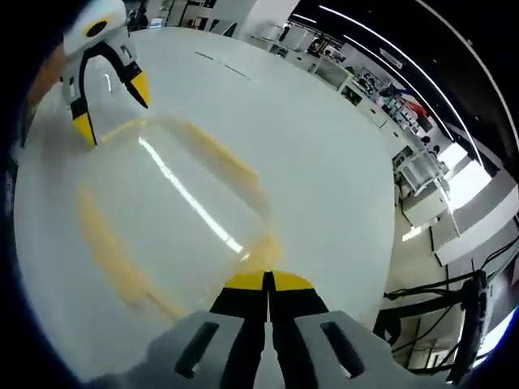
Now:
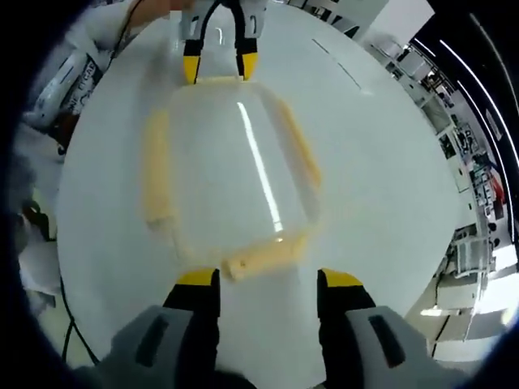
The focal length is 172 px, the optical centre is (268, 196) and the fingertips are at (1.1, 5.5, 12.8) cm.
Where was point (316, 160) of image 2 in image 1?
[241, 162]
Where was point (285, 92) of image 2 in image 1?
[185, 113]
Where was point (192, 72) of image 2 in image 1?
[88, 132]
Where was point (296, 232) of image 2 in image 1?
[259, 239]
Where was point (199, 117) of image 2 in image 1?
[115, 175]
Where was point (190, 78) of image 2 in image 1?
[90, 139]
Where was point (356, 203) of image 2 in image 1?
[298, 184]
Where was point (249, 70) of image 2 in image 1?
[145, 96]
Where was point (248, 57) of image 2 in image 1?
[137, 81]
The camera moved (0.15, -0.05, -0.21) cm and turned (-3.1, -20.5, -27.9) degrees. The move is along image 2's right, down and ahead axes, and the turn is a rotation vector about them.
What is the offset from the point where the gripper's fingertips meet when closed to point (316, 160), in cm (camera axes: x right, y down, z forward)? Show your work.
Match in image 1: (241, 162)
Lens distortion: small
Corrected for the turn = (241, 162) rotated by (3.1, 20.5, 27.9) degrees = (323, 158)
Disparity in x = 323 - 316 = 7 px, too small to triangulate
Depth ≈ 18.1 cm
Right of the camera ≈ 5.3 cm
Down from the camera ≈ -4.0 cm
From the fingertips = (right, down, depth) - fingertips = (5.3, -4.0, 18.1) - (1.1, 5.5, 12.8) = (4.2, -9.5, 5.3) cm
Between the fingers? no
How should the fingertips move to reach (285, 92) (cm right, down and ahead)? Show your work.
Match in image 1: (185, 113)
Lens distortion: too large to triangulate
Depth ≈ 20.9 cm
Right of the camera ≈ 2.4 cm
Down from the camera ≈ -14.7 cm
From the fingertips = (right, down, depth) - fingertips = (2.4, -14.7, 20.9) - (1.1, 5.5, 12.8) = (1.3, -20.2, 8.1) cm
Between the fingers? no
